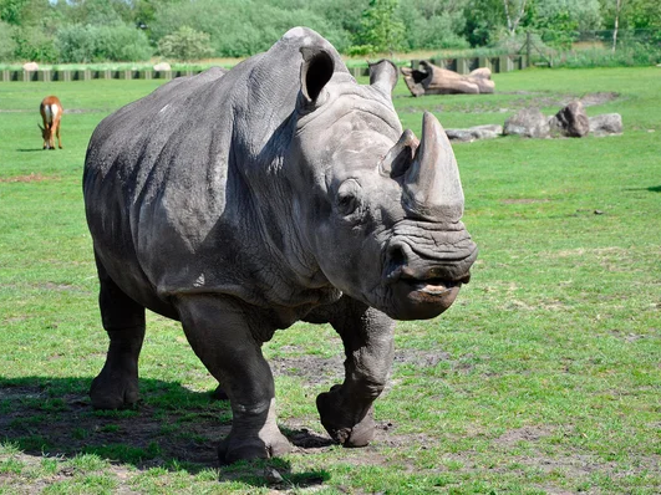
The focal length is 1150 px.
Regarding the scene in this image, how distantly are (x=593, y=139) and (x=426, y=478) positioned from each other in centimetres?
1987

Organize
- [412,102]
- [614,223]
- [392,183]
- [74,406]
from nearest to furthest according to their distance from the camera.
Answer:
[392,183] → [74,406] → [614,223] → [412,102]

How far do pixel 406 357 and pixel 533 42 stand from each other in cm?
5002

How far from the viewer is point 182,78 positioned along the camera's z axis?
6812 millimetres

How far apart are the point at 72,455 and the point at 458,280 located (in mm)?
2380

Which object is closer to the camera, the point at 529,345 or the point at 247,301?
the point at 247,301

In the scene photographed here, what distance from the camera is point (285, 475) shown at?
5159 mm

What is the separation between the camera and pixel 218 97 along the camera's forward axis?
18.6 ft

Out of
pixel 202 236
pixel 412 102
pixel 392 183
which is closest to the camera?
pixel 392 183

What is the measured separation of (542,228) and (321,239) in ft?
30.7

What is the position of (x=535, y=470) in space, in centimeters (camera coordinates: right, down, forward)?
(93, 101, 521)

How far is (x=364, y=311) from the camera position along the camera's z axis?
559 centimetres

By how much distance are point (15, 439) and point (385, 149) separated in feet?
8.71

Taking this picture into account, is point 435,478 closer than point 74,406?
Yes

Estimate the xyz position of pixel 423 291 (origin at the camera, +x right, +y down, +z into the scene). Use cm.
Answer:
(35, 17, 429)

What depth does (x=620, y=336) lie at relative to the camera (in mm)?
8073

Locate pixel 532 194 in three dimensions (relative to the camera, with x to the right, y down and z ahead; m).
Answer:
(2.99, -0.78, 17.03)

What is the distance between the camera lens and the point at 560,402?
253 inches

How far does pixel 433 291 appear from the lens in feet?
14.1

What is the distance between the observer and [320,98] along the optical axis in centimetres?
495

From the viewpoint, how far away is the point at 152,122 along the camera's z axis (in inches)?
243

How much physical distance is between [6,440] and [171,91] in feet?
7.04

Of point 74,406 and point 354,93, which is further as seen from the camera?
point 74,406
